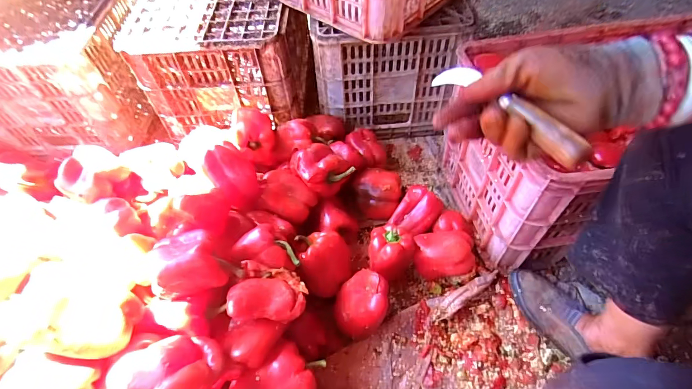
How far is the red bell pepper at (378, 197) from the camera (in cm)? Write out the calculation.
Opposite edges: (377, 168), (377, 220)
Actual span across the line of sight ≈ 11.5 cm
Span in the image = 220 - 168 = 52 px
Focal length ≈ 360 px
Depth = focal length × actual span / span in the image = 360 × 11.5 / 52 = 79.6 cm
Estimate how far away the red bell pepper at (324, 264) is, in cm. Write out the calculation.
Opposite edges: (324, 231), (324, 298)
Actual span across the line of sight ≈ 12.3 cm
Span in the image = 298 - 231 = 67 px
Depth = focal length × actual span / span in the image = 360 × 12.3 / 67 = 66.1 cm
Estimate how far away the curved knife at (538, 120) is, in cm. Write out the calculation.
Opposite edges: (443, 70), (587, 159)
Actual span across the line of sight ≈ 16.3 cm
Span in the image = √((587 - 443)² + (159 - 70)²) = 169 px
Depth = focal length × actual span / span in the image = 360 × 16.3 / 169 = 34.7 cm
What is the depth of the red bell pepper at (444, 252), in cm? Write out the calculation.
Opposite edges: (413, 257), (475, 257)
Actual span across the line of sight ≈ 11.7 cm
Span in the image = 475 - 413 = 62 px
Depth = focal length × actual span / span in the image = 360 × 11.7 / 62 = 67.9 cm
